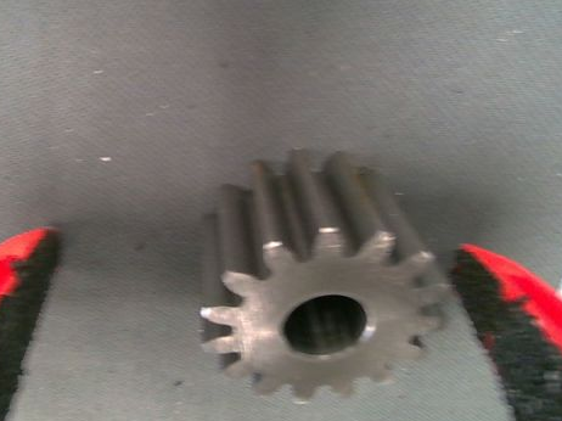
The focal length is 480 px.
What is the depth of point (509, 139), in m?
0.09
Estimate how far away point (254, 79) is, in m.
0.08
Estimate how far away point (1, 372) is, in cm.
7.2
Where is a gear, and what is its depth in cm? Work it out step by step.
Location: (330, 282)
Edge pixels: (206, 348), (401, 217)
Size in the image = sqrt((401 - 206)^2 + (348 - 217)^2) = 235 px
True size: about 4.0 cm
Depth = focal length * true size / size in the image = 480 * 4.0 / 235 = 8.2 cm
